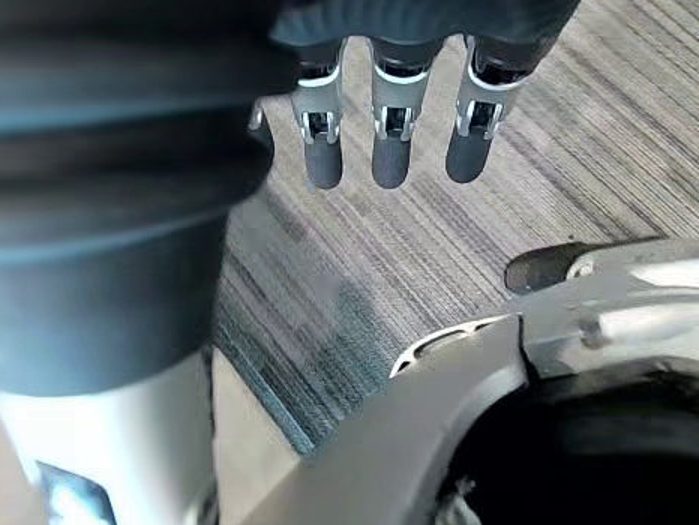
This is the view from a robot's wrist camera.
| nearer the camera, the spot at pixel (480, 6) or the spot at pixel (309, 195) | the spot at pixel (480, 6) |
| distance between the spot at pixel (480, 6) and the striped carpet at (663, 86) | 609mm |
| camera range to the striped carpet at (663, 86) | 547mm |
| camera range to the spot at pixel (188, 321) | 66mm |
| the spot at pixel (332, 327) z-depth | 646mm |
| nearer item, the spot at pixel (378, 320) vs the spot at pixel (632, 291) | the spot at pixel (632, 291) |
